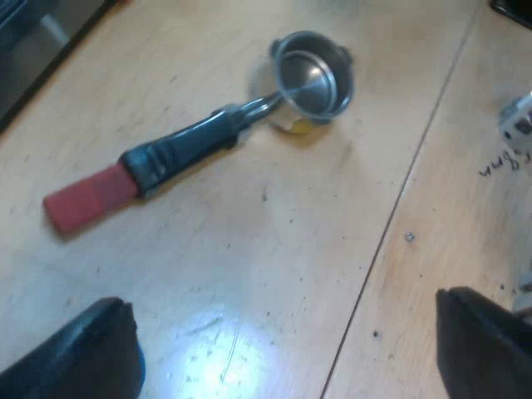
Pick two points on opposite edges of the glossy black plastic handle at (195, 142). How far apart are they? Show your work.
Physical span: about 7.6 cm
Endpoints: (132, 176), (240, 118)
Span in the image = sqrt((240 - 132)^2 + (176 - 118)^2) = 123 px
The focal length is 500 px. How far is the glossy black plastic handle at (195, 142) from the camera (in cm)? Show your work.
Depth = focal length * physical span / span in the image = 500 * 7.6 / 123 = 30.9 cm
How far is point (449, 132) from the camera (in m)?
0.378
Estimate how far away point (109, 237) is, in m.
0.292
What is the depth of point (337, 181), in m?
0.340
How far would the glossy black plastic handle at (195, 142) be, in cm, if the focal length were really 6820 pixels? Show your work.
Depth = focal length * physical span / span in the image = 6820 * 7.6 / 123 = 421.4 cm
